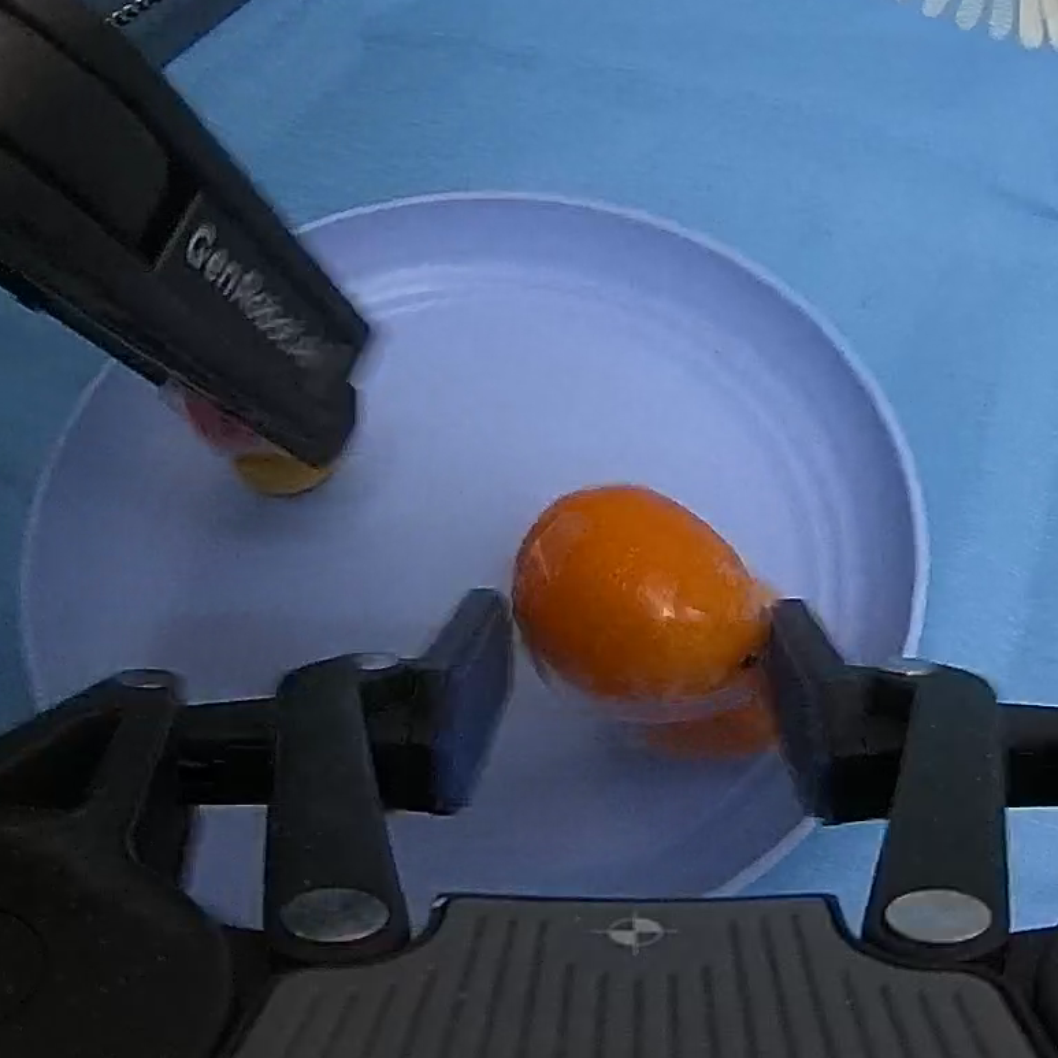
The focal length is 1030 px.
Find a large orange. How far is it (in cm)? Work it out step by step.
Position in the image: (628, 600)
Edges: (601, 698), (678, 505)
Size in pixels = √((678 - 601)² + (698 - 505)²) = 208 px
Physical size ≈ 2.8 cm
Depth = focal length × physical size / size in pixels = 1030 × 2.8 / 208 = 13.9 cm
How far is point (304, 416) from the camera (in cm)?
12.3
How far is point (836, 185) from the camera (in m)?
0.325
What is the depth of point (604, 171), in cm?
32.6
